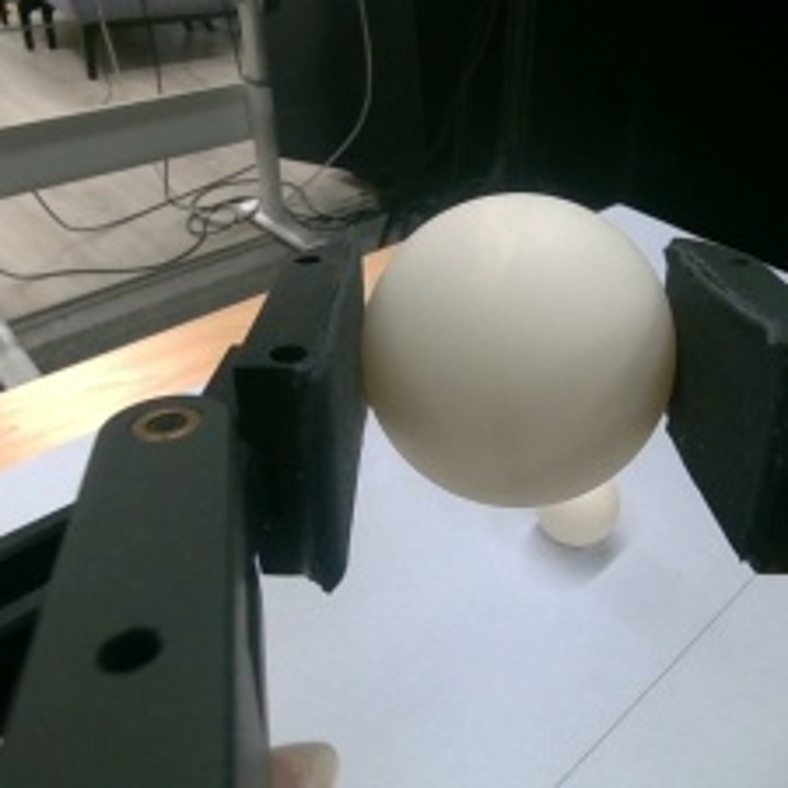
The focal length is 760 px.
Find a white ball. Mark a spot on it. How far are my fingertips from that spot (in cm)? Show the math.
Where the fingertips would meet: at (498, 334), depth ≈ 10.8 cm
White ball: at (520, 355), depth ≈ 10.0 cm
Ahead = object depth - fingertip depth = 10.0 - 10.8 = -0.8 cm
Right of the fingertips ≈ 0.2 cm
Down from the fingertips ≈ 0.3 cm
Total distance = √(ahead² + right² + down²) = √((-0.8)² + 0.2² + 0.3²) = 0.9 cm
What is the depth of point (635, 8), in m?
1.44
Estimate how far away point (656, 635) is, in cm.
32.6
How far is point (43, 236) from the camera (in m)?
2.12
